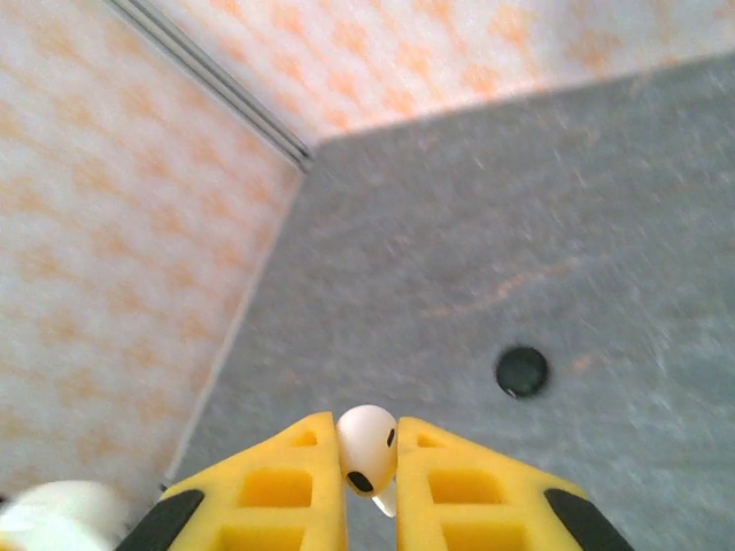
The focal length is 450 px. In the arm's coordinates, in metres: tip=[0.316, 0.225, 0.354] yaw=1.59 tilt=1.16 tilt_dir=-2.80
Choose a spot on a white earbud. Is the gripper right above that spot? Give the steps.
White earbud: pixel (365, 427)
Spot straight below the gripper: (655, 537)
Gap right in the picture: about 0.005 m (measured parallel to the ground, though from here the point appears left of the landing spot)
Gap up in the picture: about 0.000 m
Picture right, in the arm's axes = (cos(yaw), sin(yaw)) = (cos(1.59), sin(1.59)) = (-0.019, 1.000)
Picture up, in the arm's axes = (-sin(yaw), cos(yaw)) = (-1.000, -0.019)
Move = gap right * picture right + gap up * picture up = 0.005 * (-0.019, 1.000) + 0.000 * (-1.000, -0.019) = (0.000, 0.005) m
Target = tip + move = (0.316, 0.225) + (0.000, 0.005) = (0.316, 0.230) m
Distance to move = sqrt(0.000^2 + 0.005^2) = 0.005 m
Lined up (within 0.02 m)? 0.005 < 0.02, so yes
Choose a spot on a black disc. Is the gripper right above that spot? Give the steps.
Black disc: pixel (521, 370)
Spot straight below the gripper: (655, 537)
Gap right in the picture: about -0.064 m
Gap up in the picture: about 0.136 m
Picture right, in the arm's axes = (cos(yaw), sin(yaw)) = (cos(1.59), sin(1.59)) = (-0.019, 1.000)
Picture up, in the arm's axes = (-sin(yaw), cos(yaw)) = (-1.000, -0.019)
Move = gap right * picture right + gap up * picture up = -0.064 * (-0.019, 1.000) + 0.136 * (-1.000, -0.019) = (-0.135, -0.067) m
Target = tip + move = (0.316, 0.225) + (-0.135, -0.067) = (0.181, 0.158) m
Distance to move = sqrt((-0.135)^2 + (-0.067)^2) = 0.151 m
Lined up (within 0.02 m)? 0.151 >= 0.02, so no
